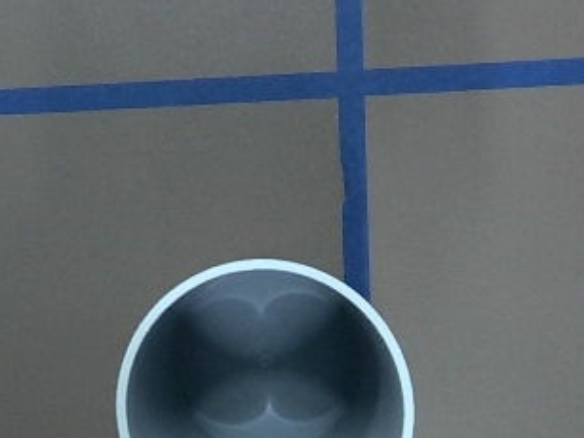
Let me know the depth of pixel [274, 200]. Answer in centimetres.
~34.4 centimetres

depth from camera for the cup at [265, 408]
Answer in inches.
~13.3 inches

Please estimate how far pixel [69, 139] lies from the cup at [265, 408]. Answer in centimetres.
~13.0 centimetres

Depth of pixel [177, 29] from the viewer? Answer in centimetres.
~34.3 centimetres

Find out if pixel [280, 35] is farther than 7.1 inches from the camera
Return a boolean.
true

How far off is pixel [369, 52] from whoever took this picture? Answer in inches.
~13.6 inches

